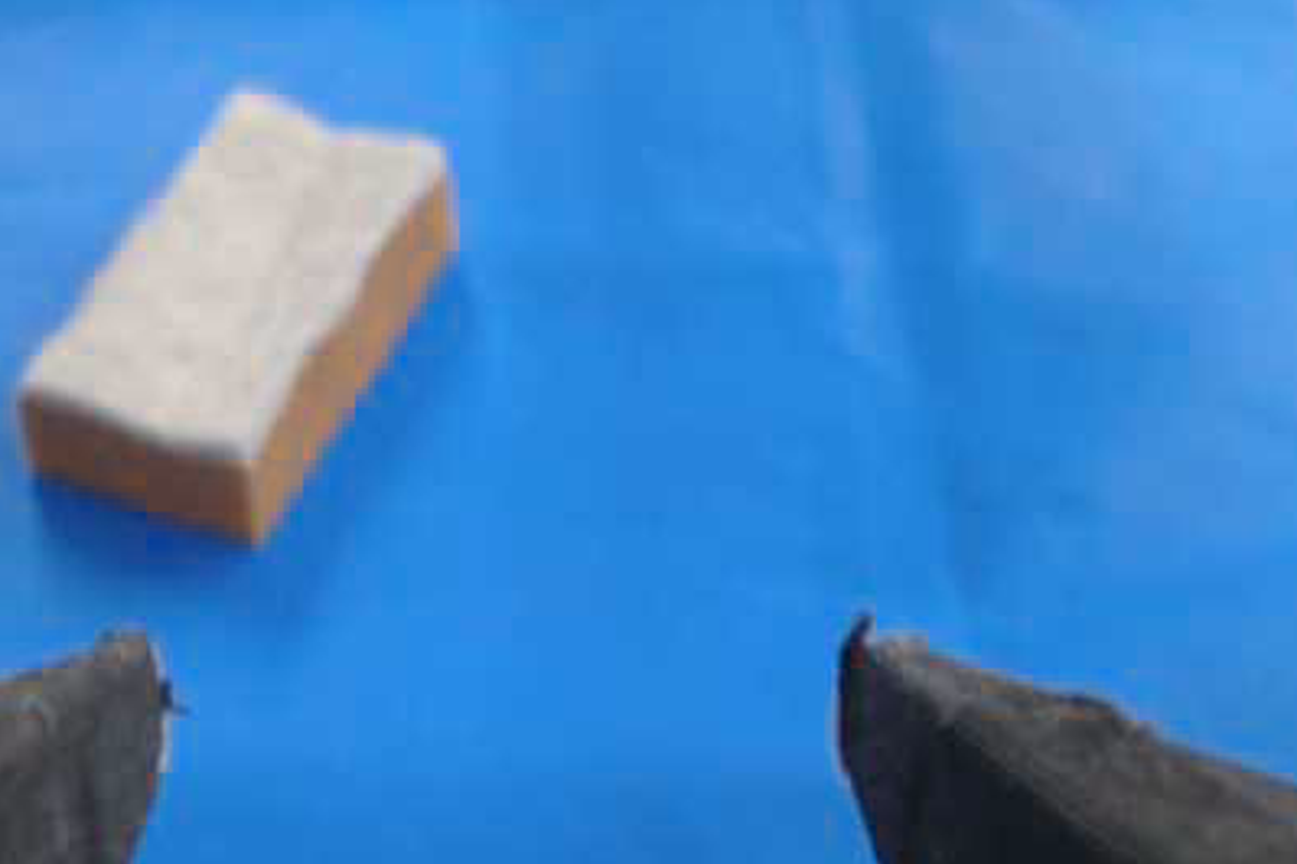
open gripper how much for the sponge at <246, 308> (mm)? 61
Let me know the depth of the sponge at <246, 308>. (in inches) 17.4
